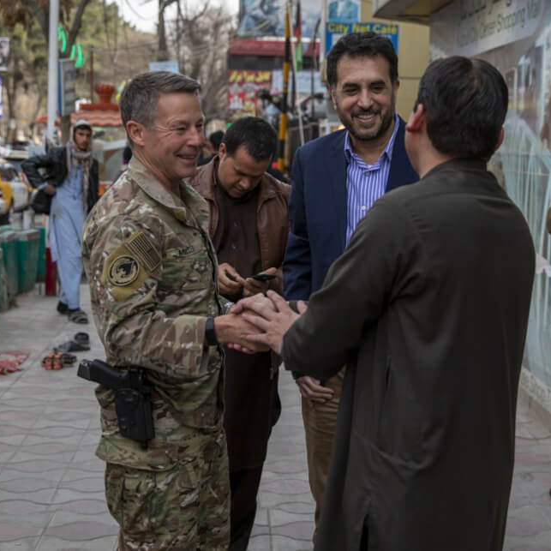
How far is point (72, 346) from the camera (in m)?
8.297
